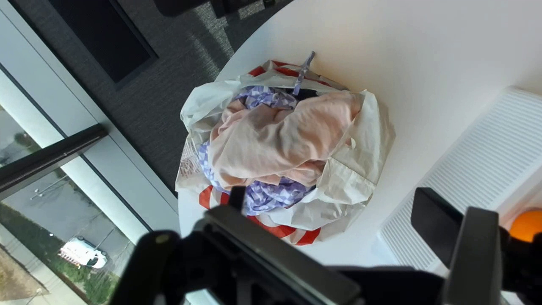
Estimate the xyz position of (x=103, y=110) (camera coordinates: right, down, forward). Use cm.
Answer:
(-74.3, -19.4, 136.6)

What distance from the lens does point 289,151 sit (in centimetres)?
42.5

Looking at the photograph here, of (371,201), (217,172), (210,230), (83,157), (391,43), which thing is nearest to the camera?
(210,230)

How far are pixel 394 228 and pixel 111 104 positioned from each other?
4.111ft

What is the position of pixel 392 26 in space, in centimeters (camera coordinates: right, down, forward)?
(19.9, -21.2, 51.5)

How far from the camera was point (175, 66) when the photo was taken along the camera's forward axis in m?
1.28

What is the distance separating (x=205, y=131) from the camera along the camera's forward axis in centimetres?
50.4

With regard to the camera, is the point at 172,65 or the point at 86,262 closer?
the point at 172,65

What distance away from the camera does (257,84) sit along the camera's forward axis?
0.47 meters

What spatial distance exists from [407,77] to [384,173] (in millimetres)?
186

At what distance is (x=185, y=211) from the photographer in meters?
0.65

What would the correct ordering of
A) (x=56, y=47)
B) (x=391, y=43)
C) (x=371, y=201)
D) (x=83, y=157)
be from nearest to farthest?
1. (x=391, y=43)
2. (x=371, y=201)
3. (x=56, y=47)
4. (x=83, y=157)

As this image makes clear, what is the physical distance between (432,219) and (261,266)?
0.316ft

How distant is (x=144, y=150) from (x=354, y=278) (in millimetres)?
1471

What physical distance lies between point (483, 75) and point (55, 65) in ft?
4.87

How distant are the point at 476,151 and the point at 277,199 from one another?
0.35 metres

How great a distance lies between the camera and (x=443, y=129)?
574mm

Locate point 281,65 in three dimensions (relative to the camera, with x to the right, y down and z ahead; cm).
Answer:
(1.6, -15.2, 53.4)

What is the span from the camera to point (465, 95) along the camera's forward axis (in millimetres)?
550

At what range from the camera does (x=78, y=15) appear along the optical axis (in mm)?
1229

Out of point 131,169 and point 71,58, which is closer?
point 71,58

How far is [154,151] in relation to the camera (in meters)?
1.42

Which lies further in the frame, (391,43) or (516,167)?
(391,43)
